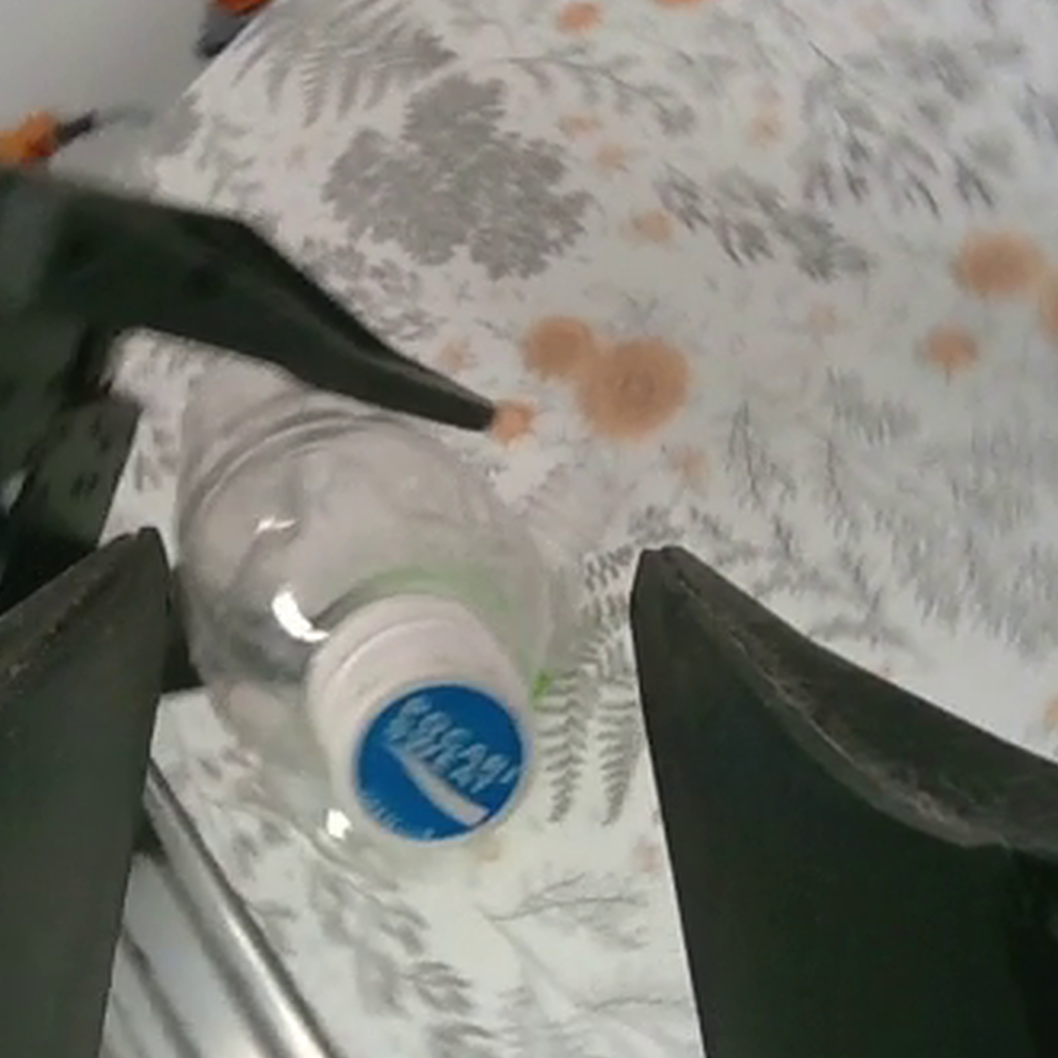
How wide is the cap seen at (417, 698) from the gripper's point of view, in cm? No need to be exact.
3
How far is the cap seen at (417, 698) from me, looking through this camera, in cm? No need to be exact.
17
